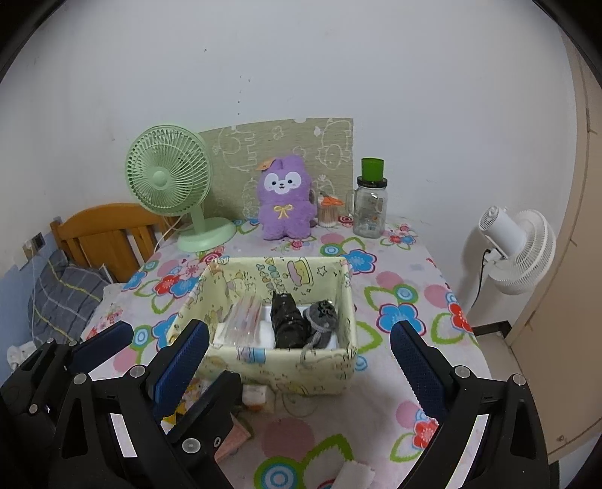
Prompt: Depth of the pale yellow fabric box from the viewer, in cm? Format: JSON
Response: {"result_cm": 20.6}

Prompt: In the real world, how wide is the purple plush toy, in cm? Format: JSON
Response: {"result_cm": 12.7}

Prompt: how far apart the green desk fan at (x=173, y=188) and the swab holder at (x=327, y=213)
(in cm) Format: JSON
Response: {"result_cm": 37.4}

Prompt: Report the depth value at the black rolled cloth. (in cm) Format: JSON
Response: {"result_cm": 27.1}

Prompt: Which of the green desk fan and the swab holder is at the greater distance from the camera? Format: JSON
Response: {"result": "swab holder"}

Prompt: Of the purple plush toy and the grey pouch, which lies nearer to the camera? Format: JSON
Response: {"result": "grey pouch"}

